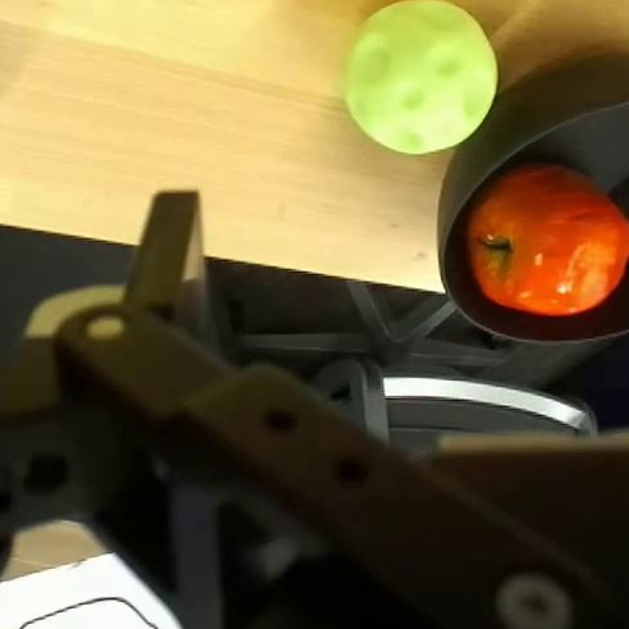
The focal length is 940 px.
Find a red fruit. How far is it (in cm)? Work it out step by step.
Position in the image: (550, 233)
Edge pixels: (520, 309), (574, 173)
Apparent size = √((574 - 520)² + (309 - 173)²) = 146 px
True size ≈ 7.2 cm
Depth = focal length × true size / apparent size = 940 × 7.2 / 146 = 46.4 cm
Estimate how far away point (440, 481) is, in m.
0.080
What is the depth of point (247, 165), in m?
0.472
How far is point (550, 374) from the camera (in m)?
2.241
